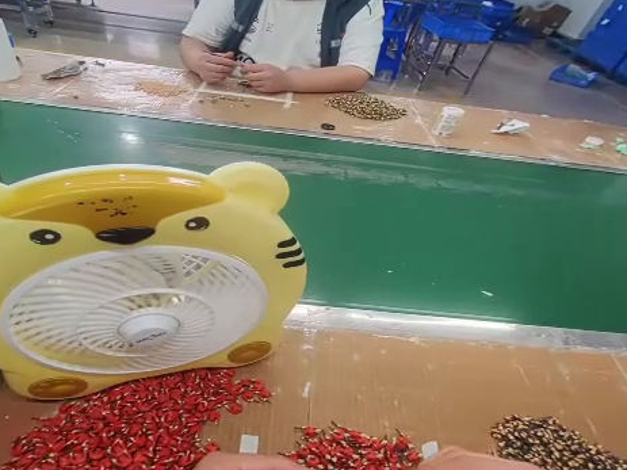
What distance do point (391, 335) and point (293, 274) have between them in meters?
0.230

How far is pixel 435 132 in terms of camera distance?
1068 mm

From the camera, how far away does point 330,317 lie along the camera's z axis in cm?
50.3

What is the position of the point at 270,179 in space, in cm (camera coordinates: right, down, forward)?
(-2.8, -4.6, 27.1)

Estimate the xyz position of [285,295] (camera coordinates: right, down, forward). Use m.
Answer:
(-0.024, 0.065, 0.343)

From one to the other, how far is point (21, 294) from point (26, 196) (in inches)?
3.44

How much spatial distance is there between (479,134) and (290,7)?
2.195 ft

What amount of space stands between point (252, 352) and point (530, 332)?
1.169ft

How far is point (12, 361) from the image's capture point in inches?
11.67

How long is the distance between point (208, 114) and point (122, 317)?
0.810 m

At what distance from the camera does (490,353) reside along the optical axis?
497 millimetres

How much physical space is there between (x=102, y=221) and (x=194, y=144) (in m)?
0.641

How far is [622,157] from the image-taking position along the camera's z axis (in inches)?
45.00

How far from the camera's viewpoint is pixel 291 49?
1.244 m

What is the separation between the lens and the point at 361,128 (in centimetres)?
104.0

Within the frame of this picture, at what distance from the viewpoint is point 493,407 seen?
1.436ft

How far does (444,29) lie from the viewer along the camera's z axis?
3.222 metres

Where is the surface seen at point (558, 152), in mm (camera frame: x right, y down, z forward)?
(581, -257, 1083)
